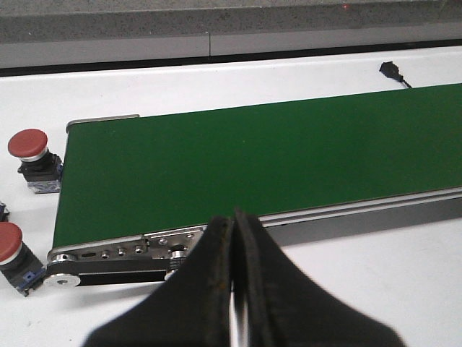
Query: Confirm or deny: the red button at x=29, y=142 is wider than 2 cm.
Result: Yep.
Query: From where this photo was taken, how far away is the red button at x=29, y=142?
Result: 14.4 in or so.
